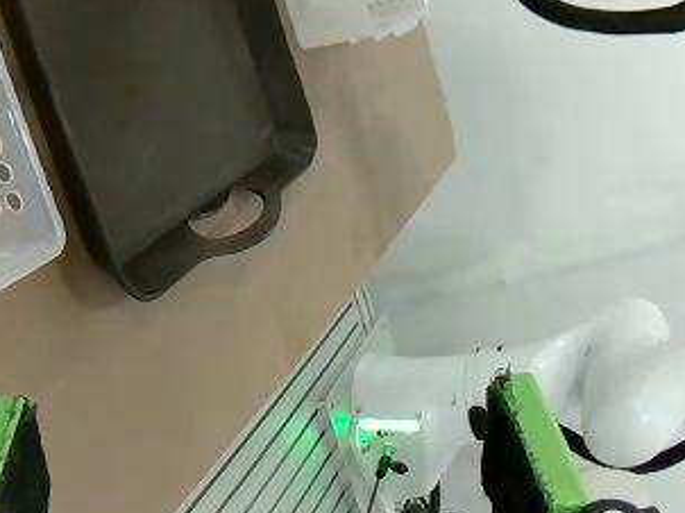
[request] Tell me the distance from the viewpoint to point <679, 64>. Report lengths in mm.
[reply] 1518
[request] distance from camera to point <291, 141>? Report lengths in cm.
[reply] 63.6
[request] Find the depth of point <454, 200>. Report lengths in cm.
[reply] 176.6
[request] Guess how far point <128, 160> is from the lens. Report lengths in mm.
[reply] 465
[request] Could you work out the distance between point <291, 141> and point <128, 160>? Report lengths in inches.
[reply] 7.6
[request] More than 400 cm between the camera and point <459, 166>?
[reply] No
